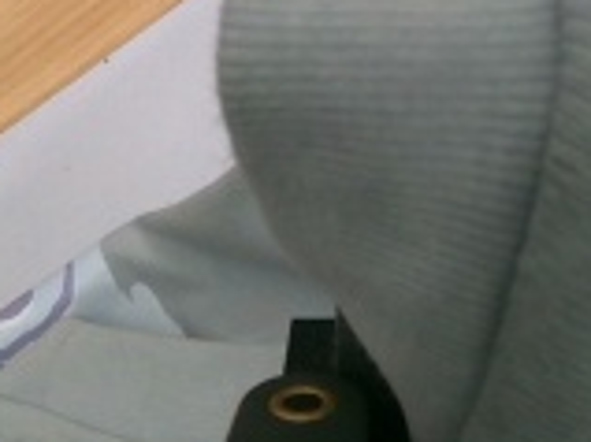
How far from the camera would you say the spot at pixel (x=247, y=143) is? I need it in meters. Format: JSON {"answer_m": 0.065}
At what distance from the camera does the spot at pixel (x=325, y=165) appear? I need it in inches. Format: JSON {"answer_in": 2.5}
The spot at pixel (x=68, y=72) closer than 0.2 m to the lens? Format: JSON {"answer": false}
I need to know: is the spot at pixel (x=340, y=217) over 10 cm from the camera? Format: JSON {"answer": false}
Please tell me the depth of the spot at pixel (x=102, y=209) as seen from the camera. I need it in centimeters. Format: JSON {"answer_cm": 35.0}
